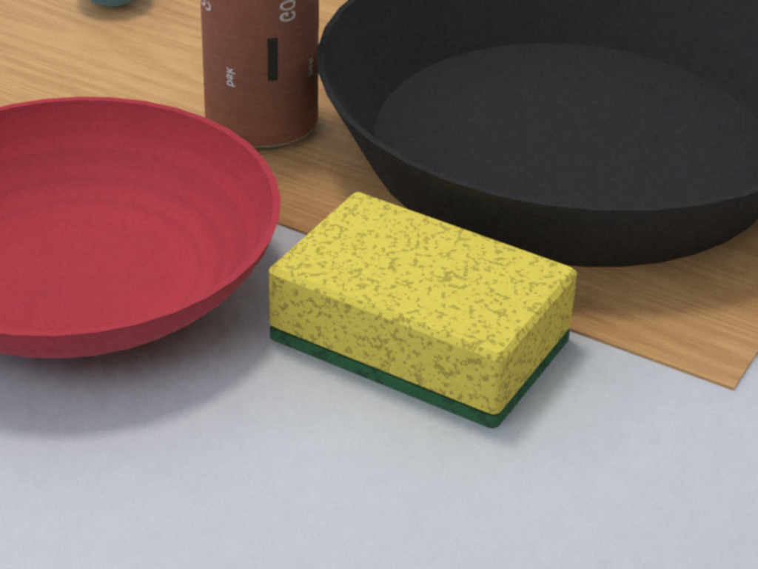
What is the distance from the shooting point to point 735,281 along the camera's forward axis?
0.689m

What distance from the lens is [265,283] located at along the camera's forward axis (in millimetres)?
680

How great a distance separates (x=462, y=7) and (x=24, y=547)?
0.391 metres

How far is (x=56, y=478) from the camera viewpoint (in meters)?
0.584

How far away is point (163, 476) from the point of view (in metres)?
0.587

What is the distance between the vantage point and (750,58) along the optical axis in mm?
800

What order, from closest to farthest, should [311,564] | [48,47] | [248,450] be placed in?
[311,564]
[248,450]
[48,47]

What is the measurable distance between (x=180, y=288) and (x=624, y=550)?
215 mm

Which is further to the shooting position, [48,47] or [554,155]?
[48,47]

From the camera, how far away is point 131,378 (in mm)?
629

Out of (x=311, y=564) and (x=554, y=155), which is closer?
(x=311, y=564)

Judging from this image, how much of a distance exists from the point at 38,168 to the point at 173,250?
3.00 inches

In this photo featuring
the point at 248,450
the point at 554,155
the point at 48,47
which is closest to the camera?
the point at 248,450

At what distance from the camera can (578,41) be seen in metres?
0.842

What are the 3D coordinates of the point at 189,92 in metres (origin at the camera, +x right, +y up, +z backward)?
(-0.092, 0.093, -0.800)

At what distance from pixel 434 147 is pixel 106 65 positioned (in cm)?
17.8

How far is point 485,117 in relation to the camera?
78.1cm

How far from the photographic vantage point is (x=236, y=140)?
0.695m

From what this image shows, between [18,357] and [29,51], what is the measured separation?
0.795 feet

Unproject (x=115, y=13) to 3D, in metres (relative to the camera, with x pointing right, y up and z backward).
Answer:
(-0.138, 0.142, -0.863)

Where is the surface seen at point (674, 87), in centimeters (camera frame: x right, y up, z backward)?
(14.6, 9.7, -80.9)

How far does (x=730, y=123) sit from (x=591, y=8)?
10.4 centimetres

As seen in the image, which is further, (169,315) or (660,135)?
(660,135)
